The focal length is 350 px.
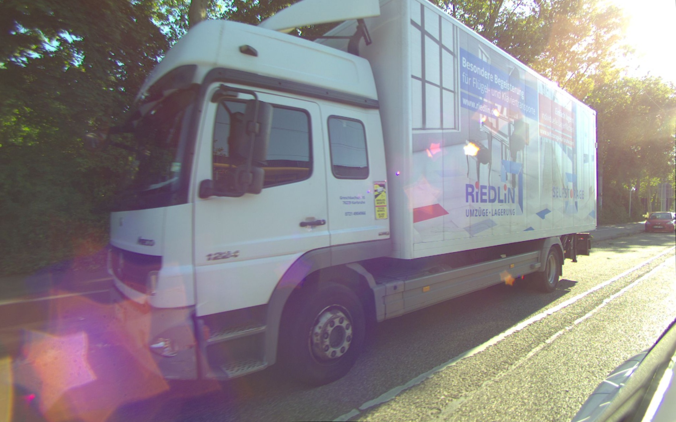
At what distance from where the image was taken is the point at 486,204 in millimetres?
4590

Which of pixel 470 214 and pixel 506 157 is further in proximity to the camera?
pixel 506 157

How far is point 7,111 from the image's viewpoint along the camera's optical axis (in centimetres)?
633

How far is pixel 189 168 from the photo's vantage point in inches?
92.4

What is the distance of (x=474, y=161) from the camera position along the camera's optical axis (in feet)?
14.5

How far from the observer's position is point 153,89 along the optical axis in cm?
258

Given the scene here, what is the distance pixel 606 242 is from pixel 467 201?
643 inches

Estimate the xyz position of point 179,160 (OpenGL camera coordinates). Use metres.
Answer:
(-1.07, 0.31, -2.43)

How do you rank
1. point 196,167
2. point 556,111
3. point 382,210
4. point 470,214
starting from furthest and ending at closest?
1. point 556,111
2. point 470,214
3. point 382,210
4. point 196,167

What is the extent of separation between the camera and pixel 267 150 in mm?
2544

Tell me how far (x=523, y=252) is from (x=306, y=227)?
4287mm

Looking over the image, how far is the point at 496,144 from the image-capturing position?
4817 mm

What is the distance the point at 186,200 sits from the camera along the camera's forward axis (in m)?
2.31

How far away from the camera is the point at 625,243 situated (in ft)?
51.6

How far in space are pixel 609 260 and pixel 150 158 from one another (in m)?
12.3

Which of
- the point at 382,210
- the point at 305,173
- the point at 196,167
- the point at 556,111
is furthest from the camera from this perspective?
the point at 556,111

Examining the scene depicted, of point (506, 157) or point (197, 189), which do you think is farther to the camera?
point (506, 157)

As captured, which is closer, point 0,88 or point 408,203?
point 408,203

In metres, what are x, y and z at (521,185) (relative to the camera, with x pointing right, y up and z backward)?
(2.88, 0.32, -5.36)

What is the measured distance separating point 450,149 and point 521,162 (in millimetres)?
2004

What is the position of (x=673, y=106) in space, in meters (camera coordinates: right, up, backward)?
(34.44, 9.84, -35.39)

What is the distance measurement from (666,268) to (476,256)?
6688 mm

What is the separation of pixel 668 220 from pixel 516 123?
29803 millimetres
